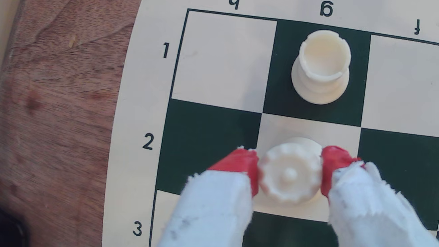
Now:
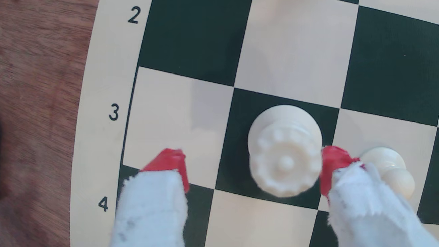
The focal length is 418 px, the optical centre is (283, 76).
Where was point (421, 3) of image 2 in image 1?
[421, 118]
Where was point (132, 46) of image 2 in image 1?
[148, 171]
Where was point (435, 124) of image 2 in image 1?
[435, 228]
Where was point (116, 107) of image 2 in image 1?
[138, 224]
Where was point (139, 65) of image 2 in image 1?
[157, 189]
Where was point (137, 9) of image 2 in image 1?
[150, 136]
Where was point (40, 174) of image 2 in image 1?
out of view
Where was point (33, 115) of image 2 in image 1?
[60, 223]
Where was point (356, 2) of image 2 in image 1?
[359, 124]
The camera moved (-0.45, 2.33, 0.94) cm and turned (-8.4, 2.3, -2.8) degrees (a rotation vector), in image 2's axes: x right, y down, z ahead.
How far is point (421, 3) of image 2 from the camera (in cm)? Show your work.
Same point in image 1: (421, 118)
Lens distortion: too large to triangulate
Depth by eye ≈ 14.4 cm
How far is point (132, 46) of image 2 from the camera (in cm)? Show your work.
Same point in image 1: (148, 171)
Lens distortion: too large to triangulate
Depth by eye ≈ 14.5 cm
